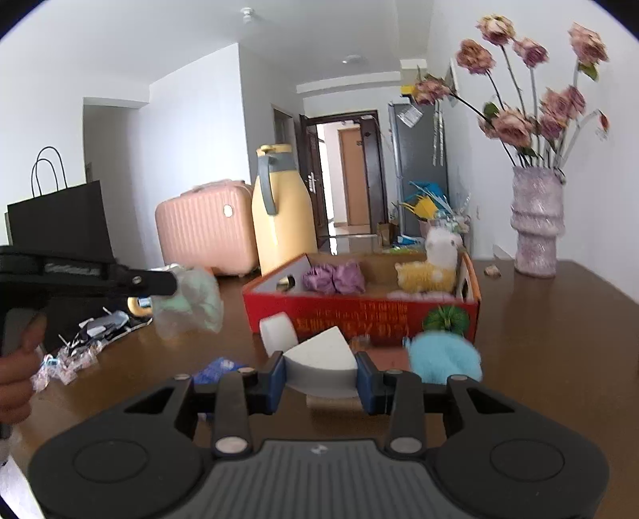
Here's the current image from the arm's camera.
The camera is separated from the point at <127, 221> by 3.4 m.
From the look of it, the point at <550, 240> is 0.5 m from the camera.
Looking through the camera, the point at <173, 62> is about 2.4 m away.
In this photo, of the point at <514, 70> and the point at <380, 320>, the more distant one is the point at <514, 70>.
